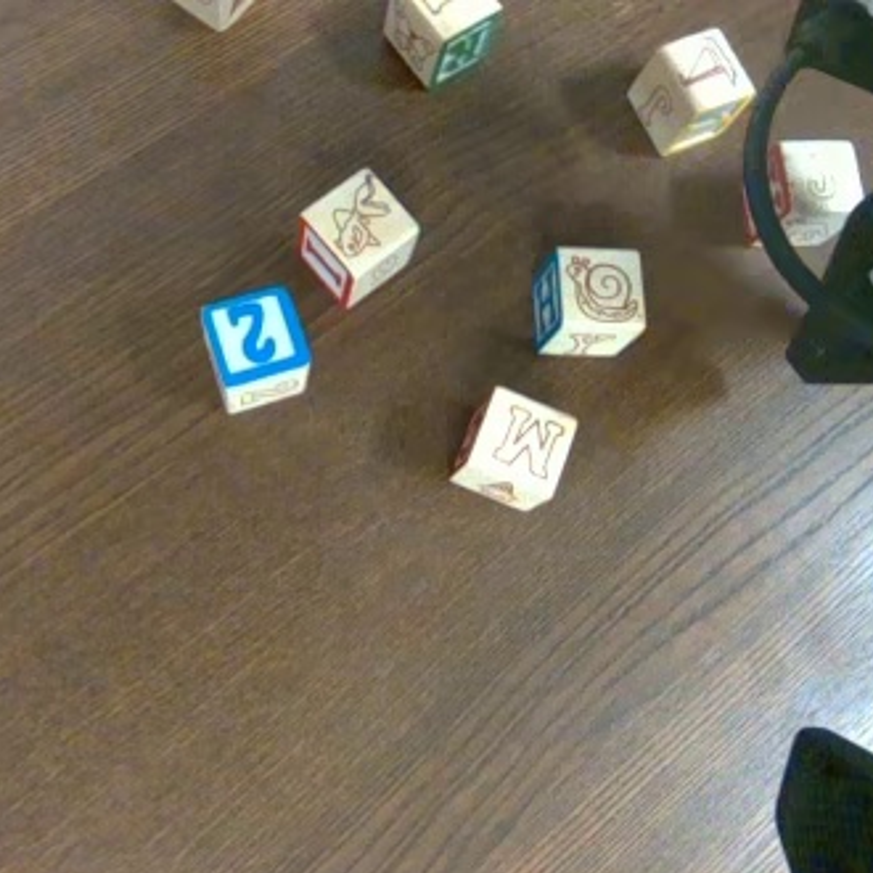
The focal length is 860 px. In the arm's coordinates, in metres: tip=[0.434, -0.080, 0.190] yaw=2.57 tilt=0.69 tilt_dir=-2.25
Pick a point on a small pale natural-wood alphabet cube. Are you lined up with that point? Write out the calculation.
Small pale natural-wood alphabet cube: at (517, 445)
Where the gripper would land if lowered vertically: (306, 713)
Gap right in the image ≈ 0.067 m
Gap up in the image ≈ 0.087 m
Image right, in the arm's axes = (cos(yaw), sin(yaw)) = (cos(2.57), sin(2.57)) = (-0.841, 0.541)
Image up, in the arm's axes = (-sin(yaw), cos(yaw)) = (-0.541, -0.841)
Move = gap right × image right + gap up × image up = 0.067 × (-0.841, 0.541) + 0.087 × (-0.541, -0.841) = (-0.103, -0.037) m
Goal = tip + move = (0.434, -0.080) + (-0.103, -0.037) = (0.331, -0.117) m
Distance to move = √((-0.103)² + (-0.037)²) = 0.109 m
Lined up (within 0.02 m)? 0.109 ≥ 0.02, so no
